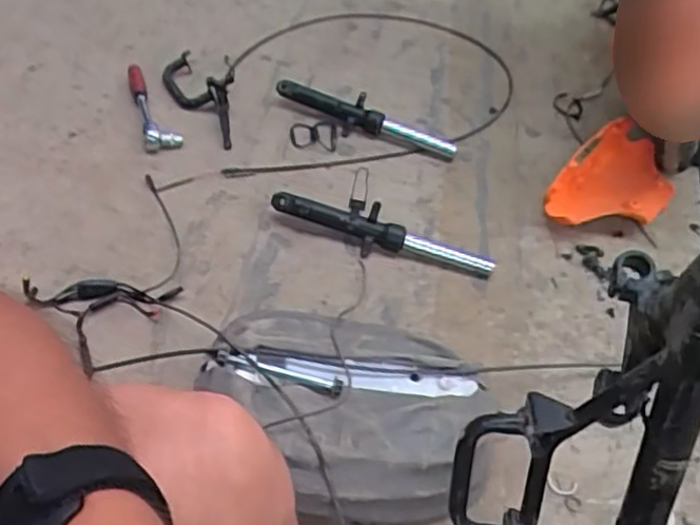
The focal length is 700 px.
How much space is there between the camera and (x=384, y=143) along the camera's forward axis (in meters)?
1.122

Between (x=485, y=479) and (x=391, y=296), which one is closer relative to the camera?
(x=485, y=479)

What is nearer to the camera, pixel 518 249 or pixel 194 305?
pixel 194 305

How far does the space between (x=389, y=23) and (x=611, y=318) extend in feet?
2.189

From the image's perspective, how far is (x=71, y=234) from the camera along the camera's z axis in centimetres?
100.9

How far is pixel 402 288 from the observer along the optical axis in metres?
0.982

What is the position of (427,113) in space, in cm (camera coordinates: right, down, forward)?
(12.7, -24.5, 115.4)

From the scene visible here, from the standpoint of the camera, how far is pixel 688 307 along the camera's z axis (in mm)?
544

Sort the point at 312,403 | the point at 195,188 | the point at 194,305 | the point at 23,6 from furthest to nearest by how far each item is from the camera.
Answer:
the point at 23,6, the point at 195,188, the point at 194,305, the point at 312,403

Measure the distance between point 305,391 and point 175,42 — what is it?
75.7 cm

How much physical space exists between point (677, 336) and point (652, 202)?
0.640 meters

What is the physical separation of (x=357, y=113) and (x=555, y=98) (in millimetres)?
379

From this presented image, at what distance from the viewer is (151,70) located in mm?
1199

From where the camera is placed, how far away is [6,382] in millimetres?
297

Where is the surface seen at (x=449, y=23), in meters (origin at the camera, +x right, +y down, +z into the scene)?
(0.172, -0.413, 1.212)

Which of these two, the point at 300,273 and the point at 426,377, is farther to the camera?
the point at 300,273

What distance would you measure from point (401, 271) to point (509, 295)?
0.529ft

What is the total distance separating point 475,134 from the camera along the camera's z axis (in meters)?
1.155

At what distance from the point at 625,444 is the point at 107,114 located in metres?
0.920

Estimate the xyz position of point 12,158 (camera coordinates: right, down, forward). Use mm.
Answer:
(-514, -158, 1068)

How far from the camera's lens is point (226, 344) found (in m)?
0.799

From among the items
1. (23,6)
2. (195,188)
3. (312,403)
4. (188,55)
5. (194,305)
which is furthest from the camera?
(23,6)

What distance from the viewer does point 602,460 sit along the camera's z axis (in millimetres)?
882
